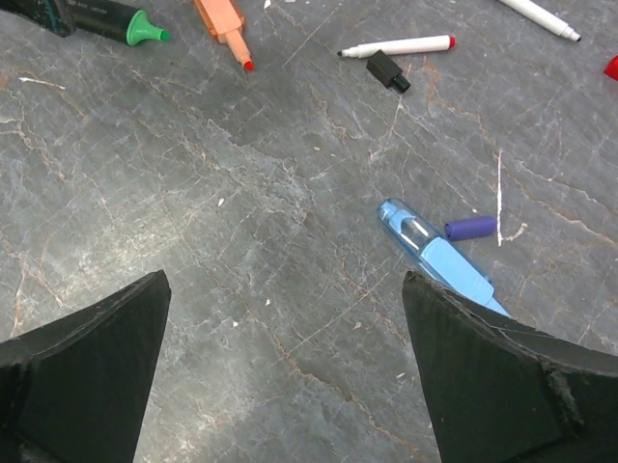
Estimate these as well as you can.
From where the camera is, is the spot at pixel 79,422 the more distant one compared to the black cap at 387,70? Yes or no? no
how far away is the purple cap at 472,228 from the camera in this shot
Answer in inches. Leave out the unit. 10.9
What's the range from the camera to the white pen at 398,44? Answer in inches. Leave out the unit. 11.9
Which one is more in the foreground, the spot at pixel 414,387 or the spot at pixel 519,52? spot at pixel 414,387
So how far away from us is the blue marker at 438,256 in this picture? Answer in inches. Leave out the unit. 10.4
